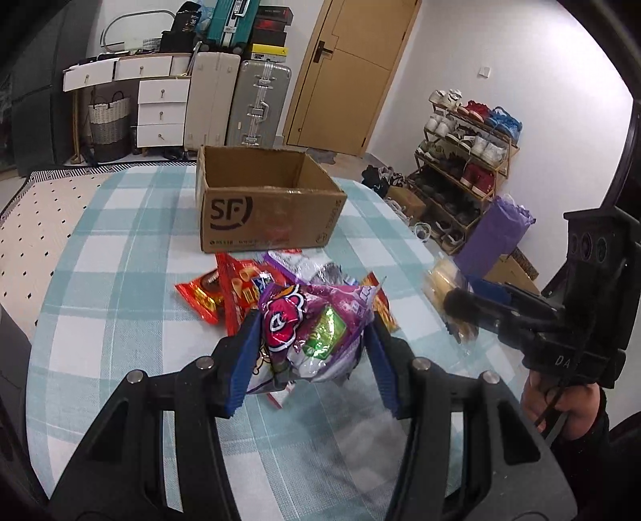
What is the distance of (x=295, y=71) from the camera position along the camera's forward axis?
6.569ft

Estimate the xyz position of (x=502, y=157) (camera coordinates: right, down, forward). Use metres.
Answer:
(1.395, -0.726, 1.338)

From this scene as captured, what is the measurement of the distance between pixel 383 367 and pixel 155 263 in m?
0.378

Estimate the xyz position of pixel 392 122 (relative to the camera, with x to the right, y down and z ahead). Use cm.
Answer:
(97.4, -166.7, 269.6)

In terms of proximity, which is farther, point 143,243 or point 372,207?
point 372,207

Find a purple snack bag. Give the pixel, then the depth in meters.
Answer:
(316, 332), 0.115 meters

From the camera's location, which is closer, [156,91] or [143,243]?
[143,243]

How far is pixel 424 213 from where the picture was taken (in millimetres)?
2037

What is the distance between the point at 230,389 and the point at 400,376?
0.195ft

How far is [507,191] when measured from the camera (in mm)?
1506

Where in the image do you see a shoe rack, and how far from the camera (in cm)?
(460,168), 170.7 cm

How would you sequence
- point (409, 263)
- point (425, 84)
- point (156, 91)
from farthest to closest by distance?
point (425, 84), point (156, 91), point (409, 263)

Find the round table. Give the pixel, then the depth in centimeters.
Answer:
(120,240), 34.0 centimeters

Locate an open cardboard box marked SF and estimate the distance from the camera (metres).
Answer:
[264,200], 0.363 metres

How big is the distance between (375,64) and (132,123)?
264.0 centimetres

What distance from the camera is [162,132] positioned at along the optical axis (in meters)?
1.542

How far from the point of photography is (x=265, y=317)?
0.118 metres

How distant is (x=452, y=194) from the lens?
185.1 cm

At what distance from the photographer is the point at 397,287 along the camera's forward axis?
42.9 cm

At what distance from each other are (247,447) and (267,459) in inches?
0.89

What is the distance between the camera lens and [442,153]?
1.859 m
